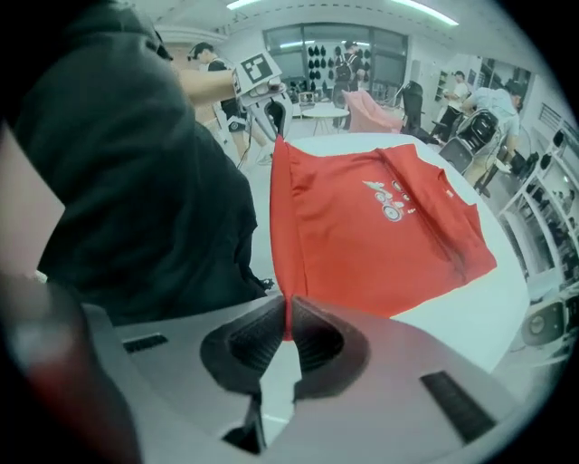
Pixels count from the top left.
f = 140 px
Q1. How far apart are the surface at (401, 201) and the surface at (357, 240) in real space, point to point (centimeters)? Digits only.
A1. 17.9

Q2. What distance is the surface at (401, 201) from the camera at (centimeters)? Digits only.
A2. 24.9

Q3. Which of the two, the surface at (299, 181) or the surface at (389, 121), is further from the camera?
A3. surface at (389, 121)

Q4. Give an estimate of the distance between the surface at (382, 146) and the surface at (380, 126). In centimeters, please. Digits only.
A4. 127.8

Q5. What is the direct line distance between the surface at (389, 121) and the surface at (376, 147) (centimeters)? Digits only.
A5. 176.0

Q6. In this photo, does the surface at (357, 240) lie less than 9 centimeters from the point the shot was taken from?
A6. No.

